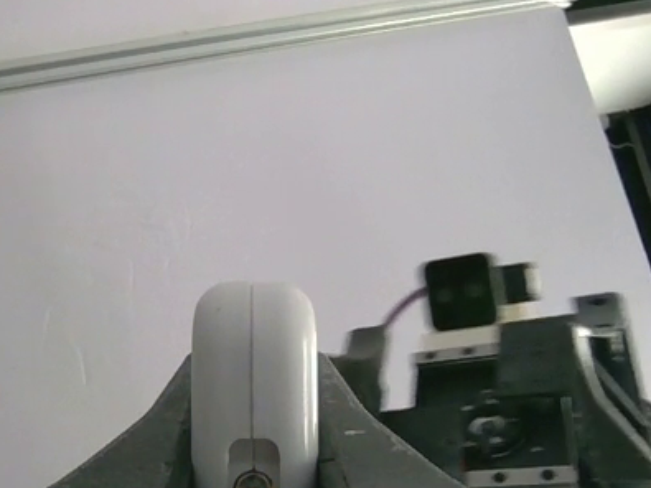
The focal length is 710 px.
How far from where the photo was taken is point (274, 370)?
0.093 m

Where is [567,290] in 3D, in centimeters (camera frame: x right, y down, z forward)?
(31.9, 6.4, 97.1)

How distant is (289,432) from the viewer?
90 millimetres

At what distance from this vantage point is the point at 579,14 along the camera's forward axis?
1457 mm

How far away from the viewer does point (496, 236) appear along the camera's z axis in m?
0.962

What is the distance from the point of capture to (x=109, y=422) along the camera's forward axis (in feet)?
2.607

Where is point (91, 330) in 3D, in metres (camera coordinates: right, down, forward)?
(-0.275, 0.101, 0.812)

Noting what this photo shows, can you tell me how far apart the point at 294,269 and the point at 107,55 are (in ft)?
1.153

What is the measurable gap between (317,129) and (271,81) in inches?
3.41

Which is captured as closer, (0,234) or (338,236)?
(0,234)

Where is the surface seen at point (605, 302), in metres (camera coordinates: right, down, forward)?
(0.132, 0.028, 0.349)

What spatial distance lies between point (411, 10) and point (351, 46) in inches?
3.81

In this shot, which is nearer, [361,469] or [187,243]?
[361,469]

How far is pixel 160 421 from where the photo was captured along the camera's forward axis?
0.102 m

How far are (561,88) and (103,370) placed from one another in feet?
2.385

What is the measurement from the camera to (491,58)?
102.1cm

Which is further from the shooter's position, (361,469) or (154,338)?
(154,338)

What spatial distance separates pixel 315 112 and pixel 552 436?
2.248 feet

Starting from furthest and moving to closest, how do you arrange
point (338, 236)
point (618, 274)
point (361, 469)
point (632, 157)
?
point (632, 157)
point (618, 274)
point (338, 236)
point (361, 469)

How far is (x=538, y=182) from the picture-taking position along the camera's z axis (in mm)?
994

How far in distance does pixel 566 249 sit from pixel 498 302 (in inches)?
24.61

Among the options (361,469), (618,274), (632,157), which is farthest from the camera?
(632,157)

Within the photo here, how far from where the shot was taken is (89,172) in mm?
853
